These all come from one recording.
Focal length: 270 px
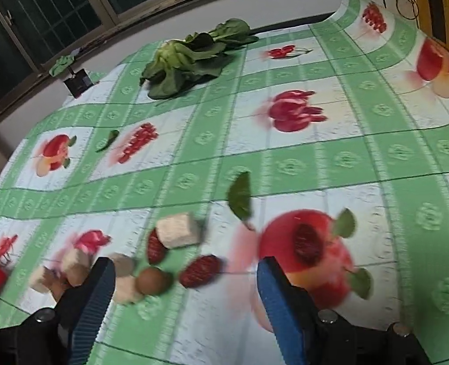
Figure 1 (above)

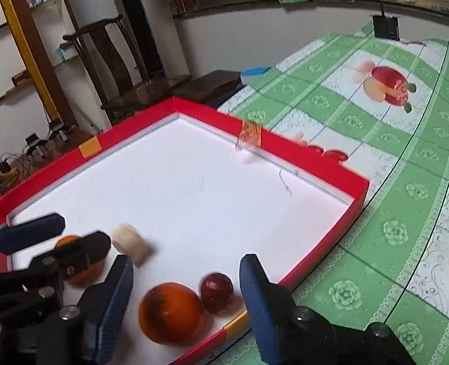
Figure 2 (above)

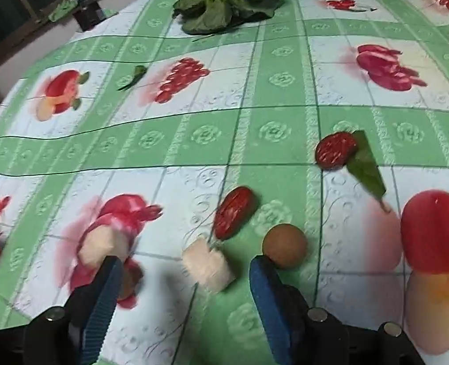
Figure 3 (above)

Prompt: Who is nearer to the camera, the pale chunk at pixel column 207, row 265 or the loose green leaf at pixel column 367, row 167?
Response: The nearer one is the pale chunk.

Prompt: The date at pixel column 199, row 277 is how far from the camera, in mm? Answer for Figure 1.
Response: Maybe 170 millimetres.

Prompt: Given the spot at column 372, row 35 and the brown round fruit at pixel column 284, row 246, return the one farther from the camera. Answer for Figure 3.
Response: The spot at column 372, row 35.

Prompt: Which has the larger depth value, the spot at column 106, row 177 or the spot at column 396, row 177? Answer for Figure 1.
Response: It would be the spot at column 106, row 177.

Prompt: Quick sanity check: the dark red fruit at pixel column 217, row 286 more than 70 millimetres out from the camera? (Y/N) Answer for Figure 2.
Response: Y.

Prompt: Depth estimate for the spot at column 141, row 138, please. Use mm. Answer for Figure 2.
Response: Around 325 millimetres.

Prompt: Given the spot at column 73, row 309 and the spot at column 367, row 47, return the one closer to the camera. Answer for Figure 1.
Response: The spot at column 73, row 309, I think.

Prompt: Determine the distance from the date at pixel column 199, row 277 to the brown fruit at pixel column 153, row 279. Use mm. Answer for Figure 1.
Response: About 32 millimetres.

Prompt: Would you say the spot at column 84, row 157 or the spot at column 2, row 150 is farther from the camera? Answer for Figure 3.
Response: The more distant is the spot at column 2, row 150.

